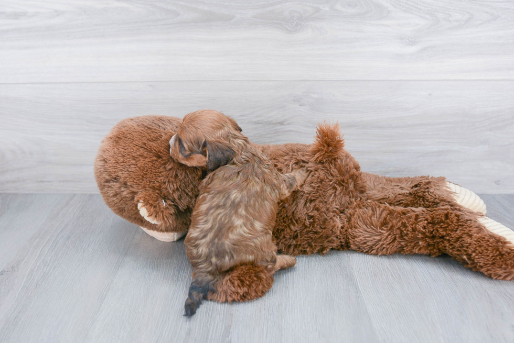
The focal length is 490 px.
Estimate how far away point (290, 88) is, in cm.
74.7
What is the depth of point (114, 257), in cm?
68.2
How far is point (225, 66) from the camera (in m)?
0.742
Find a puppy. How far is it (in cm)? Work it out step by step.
Pixel: (231, 210)
Edges: (220, 113), (240, 300)
Size in pixels = √((240 - 220)² + (300 - 113)²) = 188 px
Real size ≈ 23.0 cm
Depth = focal length × real size / size in pixels = 490 × 23.0 / 188 = 59.9 cm
